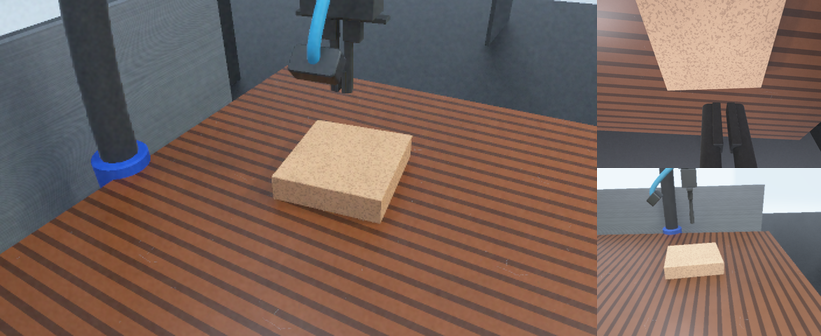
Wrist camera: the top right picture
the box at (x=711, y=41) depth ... 17.6 cm
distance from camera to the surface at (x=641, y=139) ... 248.6 cm
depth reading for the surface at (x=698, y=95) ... 30.3 cm
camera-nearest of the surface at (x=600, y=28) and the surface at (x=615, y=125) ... The surface at (x=600, y=28)
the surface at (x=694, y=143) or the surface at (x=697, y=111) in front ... The surface at (x=697, y=111)
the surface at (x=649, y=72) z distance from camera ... 26.1 cm
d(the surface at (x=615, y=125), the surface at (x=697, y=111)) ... 23.6 cm
